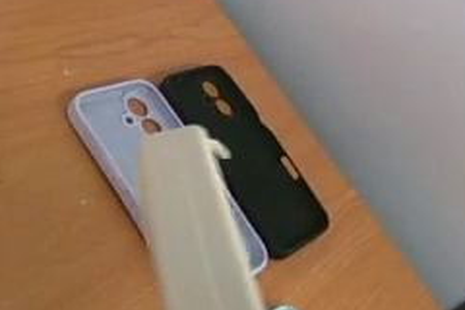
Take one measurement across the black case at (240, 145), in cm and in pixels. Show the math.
Actual size: about 15.3 cm
Endpoints: (190, 69), (305, 243)
Size in pixels = sqrt((305 - 190)^2 + (243 - 69)^2) = 209 px
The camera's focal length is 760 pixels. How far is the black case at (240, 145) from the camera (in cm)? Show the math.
Distance = focal length * actual size / size in pixels = 760 * 15.3 / 209 = 55.6 cm
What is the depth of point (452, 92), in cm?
60.5
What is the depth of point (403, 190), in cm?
64.4
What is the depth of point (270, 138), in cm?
58.0
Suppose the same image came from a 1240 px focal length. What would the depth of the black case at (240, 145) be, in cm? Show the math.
Distance = focal length * actual size / size in pixels = 1240 * 15.3 / 209 = 90.8 cm
